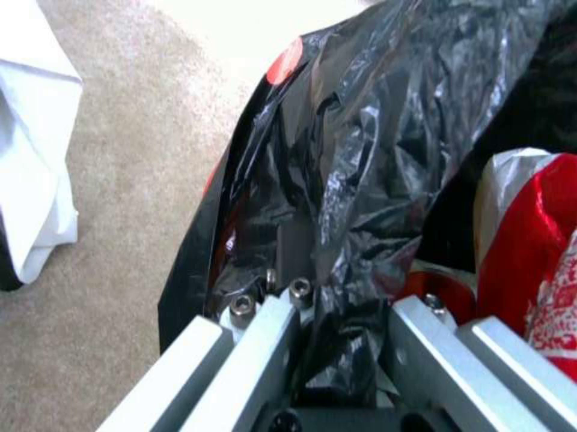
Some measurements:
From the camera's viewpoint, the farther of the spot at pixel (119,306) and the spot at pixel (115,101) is the spot at pixel (115,101).
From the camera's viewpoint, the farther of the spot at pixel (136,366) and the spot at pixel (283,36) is the spot at pixel (283,36).
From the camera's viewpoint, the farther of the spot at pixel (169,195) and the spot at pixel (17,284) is the spot at pixel (169,195).
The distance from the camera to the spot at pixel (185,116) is fifty-nine centimetres.
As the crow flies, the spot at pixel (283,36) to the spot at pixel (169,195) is fifty-seven centimetres.
